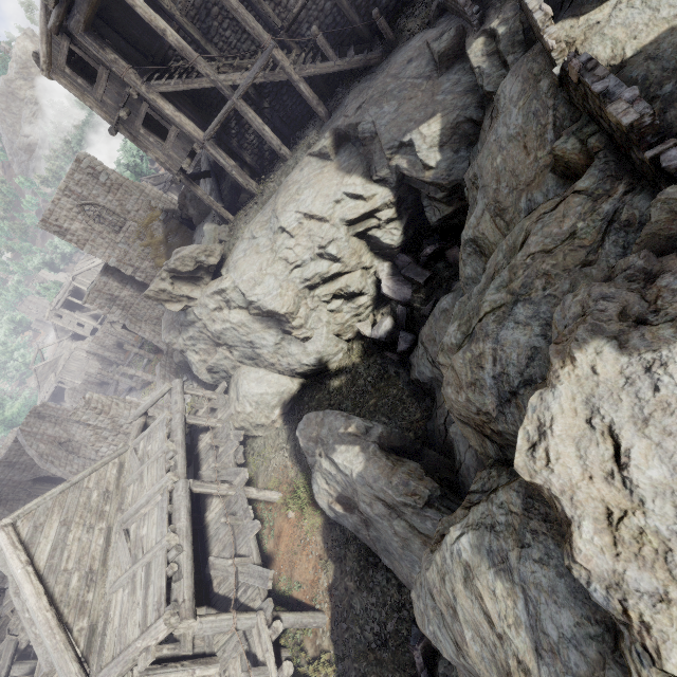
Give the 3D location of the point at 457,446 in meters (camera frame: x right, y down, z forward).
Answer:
(2.79, 2.54, 7.93)

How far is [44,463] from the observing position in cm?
2545

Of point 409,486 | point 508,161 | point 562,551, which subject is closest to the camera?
point 562,551

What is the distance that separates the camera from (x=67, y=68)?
12898 millimetres

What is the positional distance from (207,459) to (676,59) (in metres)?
18.4

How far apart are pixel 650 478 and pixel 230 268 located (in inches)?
584

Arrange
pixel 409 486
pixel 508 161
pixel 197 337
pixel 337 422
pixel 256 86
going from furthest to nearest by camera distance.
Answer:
pixel 197 337 → pixel 256 86 → pixel 337 422 → pixel 409 486 → pixel 508 161

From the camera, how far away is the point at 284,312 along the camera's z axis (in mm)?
13602

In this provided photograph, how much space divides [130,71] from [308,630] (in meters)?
21.1

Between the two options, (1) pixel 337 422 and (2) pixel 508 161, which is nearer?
(2) pixel 508 161

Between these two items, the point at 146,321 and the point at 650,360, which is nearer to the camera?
the point at 650,360

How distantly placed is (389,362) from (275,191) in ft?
29.9

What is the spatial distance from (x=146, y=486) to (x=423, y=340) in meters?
11.3

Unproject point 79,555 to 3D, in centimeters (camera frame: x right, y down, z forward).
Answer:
(-808, 679, 1057)

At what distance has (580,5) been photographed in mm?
6180

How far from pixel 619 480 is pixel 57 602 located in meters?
13.5

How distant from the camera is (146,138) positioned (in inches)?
583

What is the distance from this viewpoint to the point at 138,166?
71.9 m

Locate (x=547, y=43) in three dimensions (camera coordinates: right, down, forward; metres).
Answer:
(3.40, -4.79, 5.51)

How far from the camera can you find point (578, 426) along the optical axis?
2.58 meters

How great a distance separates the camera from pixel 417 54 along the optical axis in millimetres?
10680

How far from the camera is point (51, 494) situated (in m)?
11.4
